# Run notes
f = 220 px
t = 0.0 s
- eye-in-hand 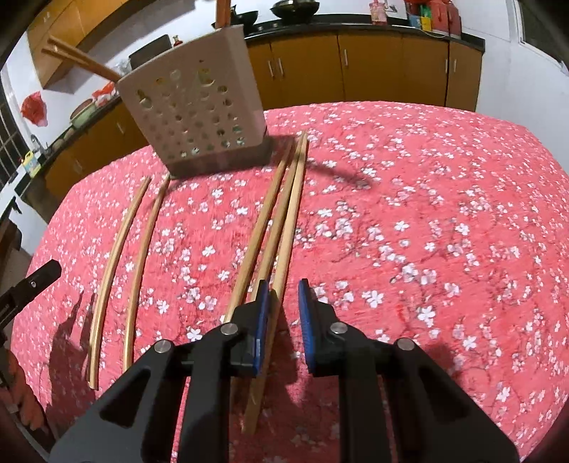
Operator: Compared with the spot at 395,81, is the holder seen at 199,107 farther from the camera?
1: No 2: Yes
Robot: 1
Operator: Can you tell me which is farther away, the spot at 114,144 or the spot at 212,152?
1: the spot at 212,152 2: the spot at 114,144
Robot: 2
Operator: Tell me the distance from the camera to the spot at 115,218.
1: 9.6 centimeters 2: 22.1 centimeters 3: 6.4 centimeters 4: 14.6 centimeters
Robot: 2
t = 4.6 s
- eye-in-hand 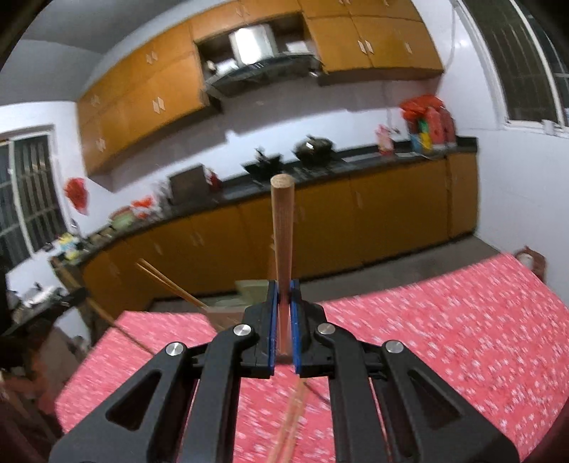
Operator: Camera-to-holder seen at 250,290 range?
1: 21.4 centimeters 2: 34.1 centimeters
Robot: 2
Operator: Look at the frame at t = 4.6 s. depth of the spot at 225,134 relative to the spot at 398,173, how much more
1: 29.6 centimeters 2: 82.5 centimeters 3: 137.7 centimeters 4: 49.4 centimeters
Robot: 4
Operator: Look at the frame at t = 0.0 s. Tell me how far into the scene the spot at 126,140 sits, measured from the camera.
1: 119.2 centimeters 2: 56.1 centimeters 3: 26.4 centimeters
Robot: 1
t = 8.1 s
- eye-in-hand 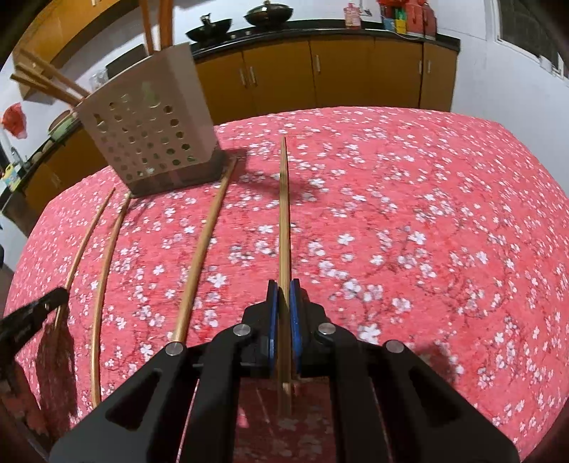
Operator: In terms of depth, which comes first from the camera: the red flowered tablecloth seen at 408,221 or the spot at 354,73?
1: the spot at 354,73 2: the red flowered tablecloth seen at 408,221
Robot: 2
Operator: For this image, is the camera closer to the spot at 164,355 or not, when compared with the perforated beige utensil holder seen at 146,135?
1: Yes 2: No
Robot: 1
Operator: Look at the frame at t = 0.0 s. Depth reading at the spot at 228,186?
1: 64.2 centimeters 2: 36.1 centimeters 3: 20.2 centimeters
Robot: 3
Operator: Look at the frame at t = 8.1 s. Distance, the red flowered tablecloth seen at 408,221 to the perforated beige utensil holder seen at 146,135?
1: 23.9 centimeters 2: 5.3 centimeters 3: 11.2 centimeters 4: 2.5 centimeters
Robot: 1
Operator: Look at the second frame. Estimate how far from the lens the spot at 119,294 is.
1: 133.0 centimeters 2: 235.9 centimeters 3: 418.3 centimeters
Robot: 1
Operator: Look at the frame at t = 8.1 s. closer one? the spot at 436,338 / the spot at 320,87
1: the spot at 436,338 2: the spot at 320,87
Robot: 1
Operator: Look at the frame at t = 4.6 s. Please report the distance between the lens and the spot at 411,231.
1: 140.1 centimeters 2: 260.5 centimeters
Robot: 1
